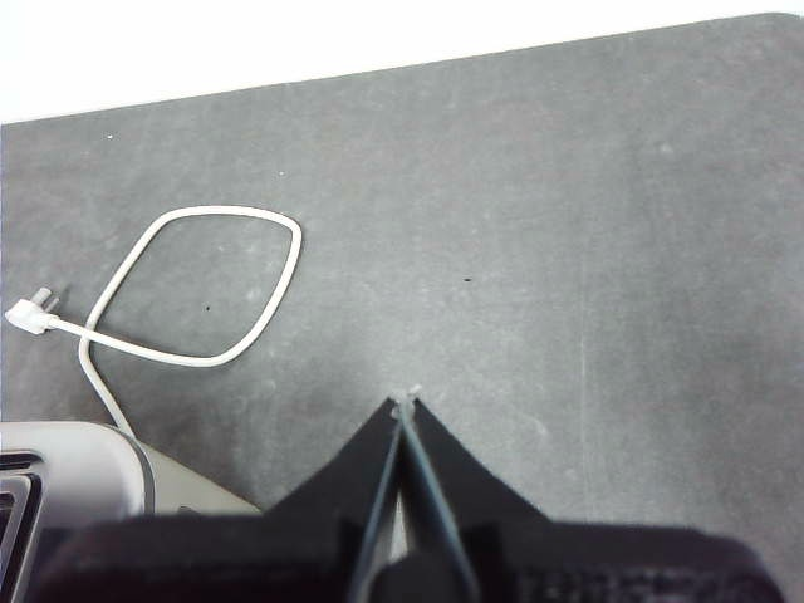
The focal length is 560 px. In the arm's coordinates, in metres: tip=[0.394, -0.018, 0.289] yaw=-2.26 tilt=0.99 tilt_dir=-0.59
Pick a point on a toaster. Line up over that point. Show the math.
Toaster: pixel (76, 483)
Where the gripper would land: (472, 589)
Error right in the picture ~ -0.148 m
Error up in the picture ~ 0.014 m
Picture right, in the arm's axes = (cos(yaw), sin(yaw)) = (cos(-2.26), sin(-2.26)) = (-0.636, -0.772)
Picture up, in the arm's axes = (-sin(yaw), cos(yaw)) = (0.772, -0.636)
Move = error right * picture right + error up * picture up = -0.148 * (-0.636, -0.772) + 0.014 * (0.772, -0.636) = (0.105, 0.105) m
Goal = tip + move = (0.394, -0.018) + (0.105, 0.105) = (0.499, 0.087) m
Distance to move = sqrt(0.105**2 + 0.105**2) = 0.148 m
Lined up before the move (within 0.02 m)? 0.148 >= 0.02, so no
